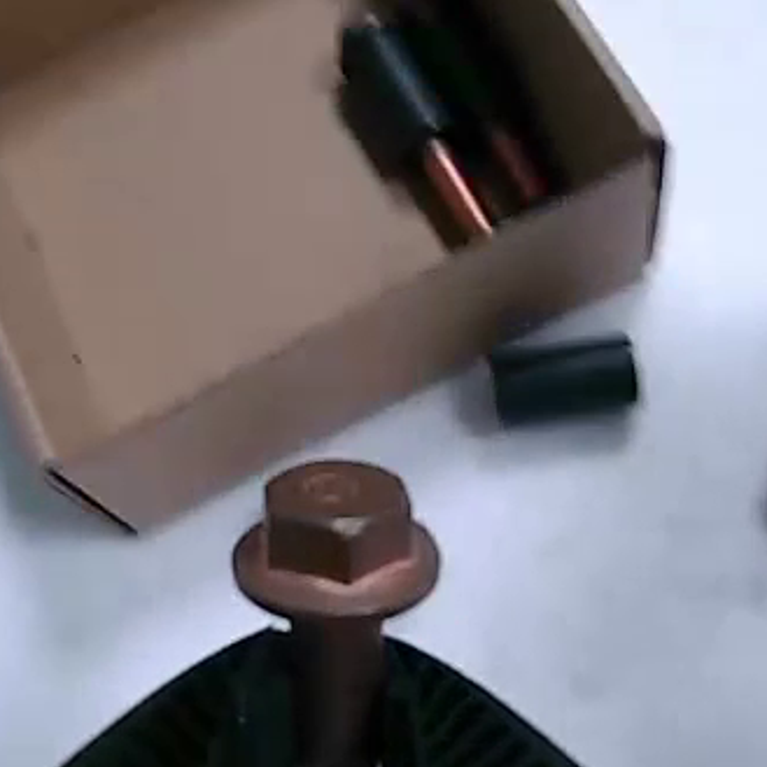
### Tell me the actual length of the loose sleeve seen at (560, 378). Report lengths in centimeters. Round it.
4

### Could you work out the distance between the loose sleeve seen at (560, 378) and the box seen at (332, 364) in centimeters? Round it.
6

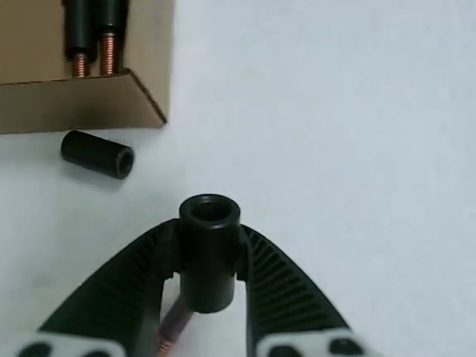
### Could you work out the distance between the white worktop seen at (344, 106) and the loose sleeve seen at (99, 155) in centimeters? Round it.
13

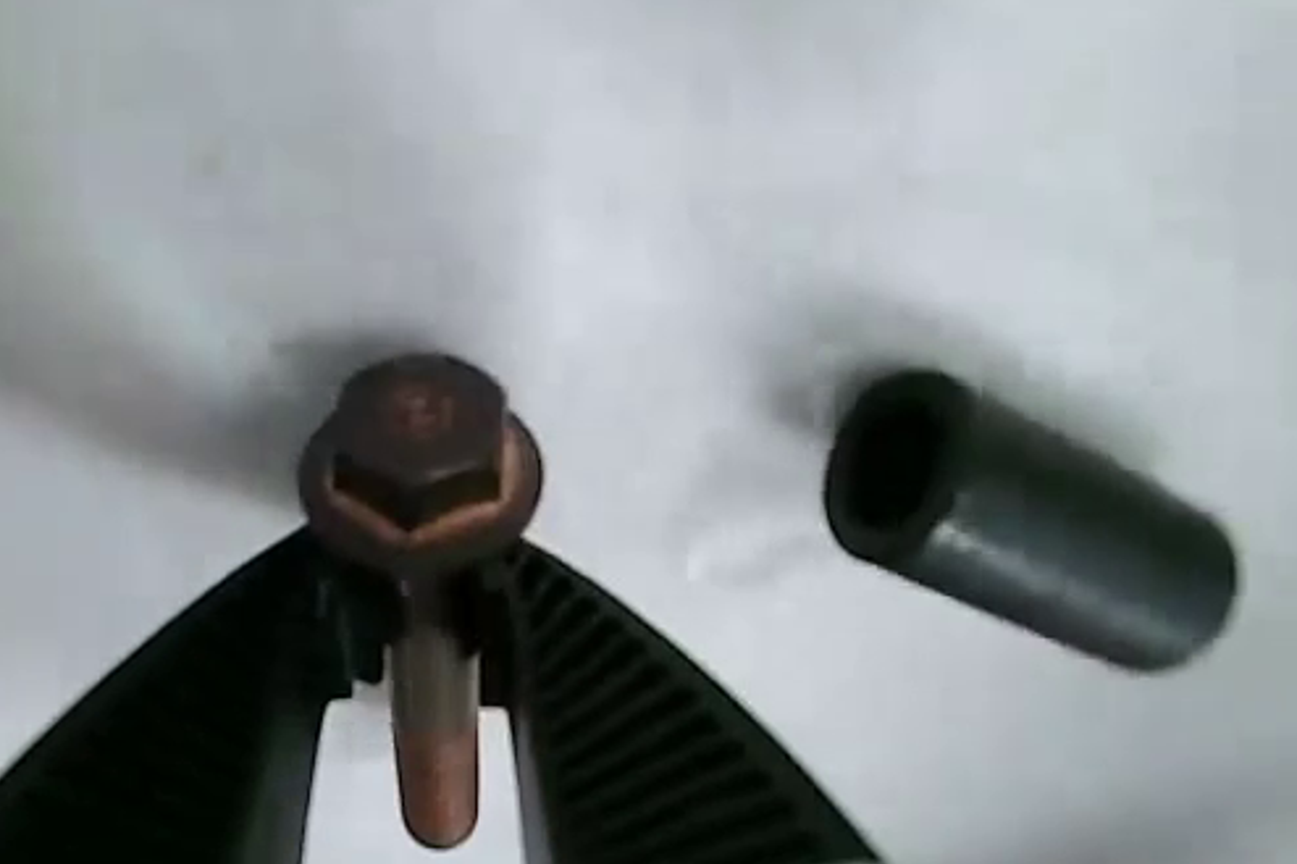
### Could you work out the distance between the copper bolt seen at (421, 479) and the black sleeve seen at (1030, 526) in centimeters? Round it.
7

